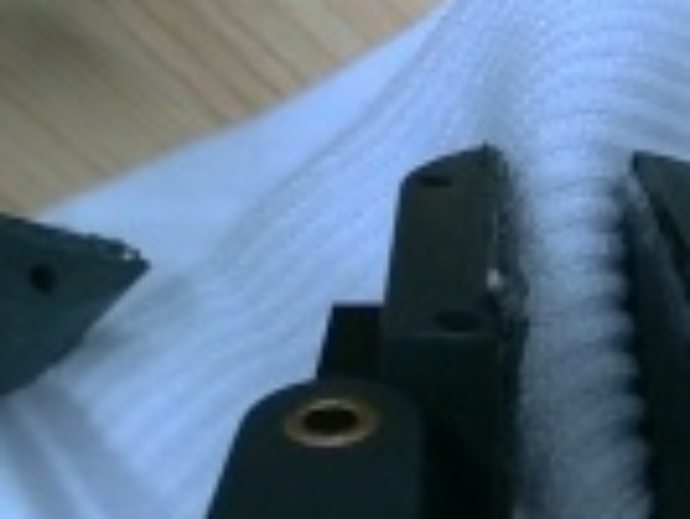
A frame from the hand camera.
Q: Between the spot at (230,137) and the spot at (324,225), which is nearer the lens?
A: The spot at (324,225) is nearer the lens.
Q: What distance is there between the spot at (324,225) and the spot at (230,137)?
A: I get 0.038 m.
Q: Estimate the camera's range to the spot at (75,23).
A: Its depth is about 0.173 m.
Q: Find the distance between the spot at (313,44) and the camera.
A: The depth is 0.166 m.
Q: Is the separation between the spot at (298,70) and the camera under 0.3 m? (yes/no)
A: Yes
